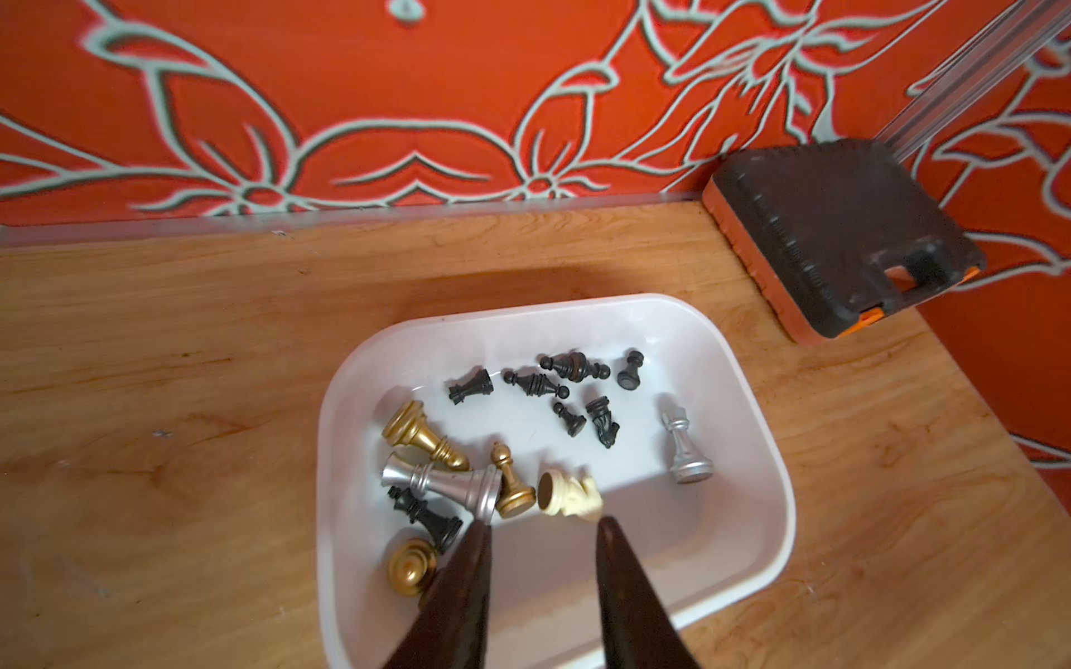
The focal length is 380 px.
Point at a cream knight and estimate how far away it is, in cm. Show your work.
Pixel: (570, 491)
Edge pixels: (537, 488), (601, 497)
Size in pixels = √((601 - 537)² + (497 - 488)²) = 65 px
Actual size ≈ 4.3 cm
Depth = focal length × actual size / size in pixels = 380 × 4.3 / 65 = 25.1 cm
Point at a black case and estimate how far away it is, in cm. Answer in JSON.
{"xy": [840, 232], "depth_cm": 36.0}
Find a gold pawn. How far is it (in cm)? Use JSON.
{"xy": [509, 480], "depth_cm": 22.4}
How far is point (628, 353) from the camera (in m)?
0.298
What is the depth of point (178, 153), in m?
0.250
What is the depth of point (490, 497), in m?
0.211
